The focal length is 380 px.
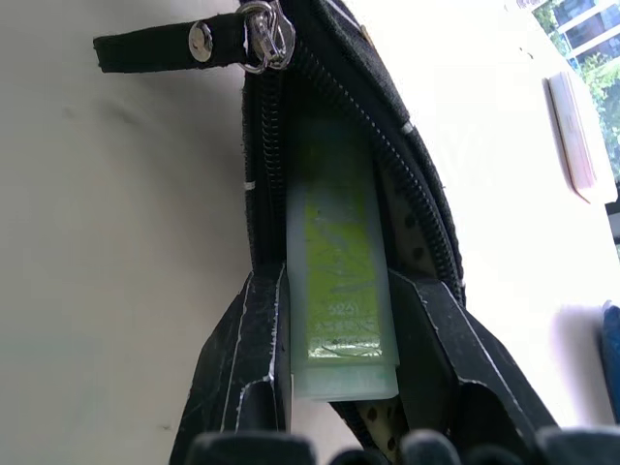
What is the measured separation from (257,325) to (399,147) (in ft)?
0.162

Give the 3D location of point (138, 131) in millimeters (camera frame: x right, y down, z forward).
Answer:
(-57, -35, 130)

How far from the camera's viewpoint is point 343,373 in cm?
7.6

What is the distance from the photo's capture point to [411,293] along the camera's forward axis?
0.080m

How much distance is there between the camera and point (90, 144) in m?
0.121

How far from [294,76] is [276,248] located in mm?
44

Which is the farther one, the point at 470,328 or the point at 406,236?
the point at 406,236

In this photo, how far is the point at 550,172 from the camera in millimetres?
425

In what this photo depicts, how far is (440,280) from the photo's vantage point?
0.084 m

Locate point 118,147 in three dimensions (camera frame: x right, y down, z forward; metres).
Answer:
(-0.062, -0.028, 0.126)

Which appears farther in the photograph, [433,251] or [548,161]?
[548,161]

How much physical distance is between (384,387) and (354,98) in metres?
0.060

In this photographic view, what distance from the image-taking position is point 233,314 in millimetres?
73

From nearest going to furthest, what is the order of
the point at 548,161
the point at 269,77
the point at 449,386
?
the point at 449,386, the point at 269,77, the point at 548,161

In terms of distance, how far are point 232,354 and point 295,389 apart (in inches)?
0.87

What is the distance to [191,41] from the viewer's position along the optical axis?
92mm

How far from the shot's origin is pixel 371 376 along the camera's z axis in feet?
0.250

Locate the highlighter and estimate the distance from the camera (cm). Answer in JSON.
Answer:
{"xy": [341, 292], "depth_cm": 8.4}
